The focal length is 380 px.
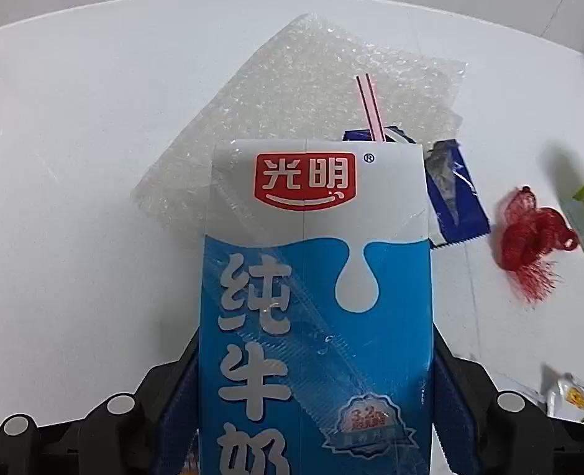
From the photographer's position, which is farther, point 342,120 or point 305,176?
point 342,120

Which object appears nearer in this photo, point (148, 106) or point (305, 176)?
point (305, 176)

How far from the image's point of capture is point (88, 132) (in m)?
0.27

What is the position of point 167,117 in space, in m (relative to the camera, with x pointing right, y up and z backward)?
(-0.096, 0.092, -0.273)

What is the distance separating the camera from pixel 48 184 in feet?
0.80

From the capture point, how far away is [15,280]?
21.4 cm

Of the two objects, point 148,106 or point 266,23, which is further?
point 266,23

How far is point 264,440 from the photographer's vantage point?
0.290ft

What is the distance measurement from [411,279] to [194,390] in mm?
64

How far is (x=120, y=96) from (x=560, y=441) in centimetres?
34.2

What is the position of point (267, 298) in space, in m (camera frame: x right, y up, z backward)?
(-0.006, -0.016, -0.099)

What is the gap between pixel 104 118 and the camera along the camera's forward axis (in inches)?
10.69

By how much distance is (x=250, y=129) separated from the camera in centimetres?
26.9

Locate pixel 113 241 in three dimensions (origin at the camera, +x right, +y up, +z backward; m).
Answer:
(-0.116, -0.002, -0.229)

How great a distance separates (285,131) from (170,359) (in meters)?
0.17

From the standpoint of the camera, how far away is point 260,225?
10.5 centimetres

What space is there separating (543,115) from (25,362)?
476mm

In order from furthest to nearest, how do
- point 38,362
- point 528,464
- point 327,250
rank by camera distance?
point 38,362 > point 327,250 > point 528,464

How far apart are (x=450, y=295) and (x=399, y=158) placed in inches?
5.86

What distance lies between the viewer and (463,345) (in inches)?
8.33

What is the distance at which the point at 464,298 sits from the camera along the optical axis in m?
0.22

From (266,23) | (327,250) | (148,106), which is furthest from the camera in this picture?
(266,23)

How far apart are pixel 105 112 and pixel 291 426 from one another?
11.13 inches
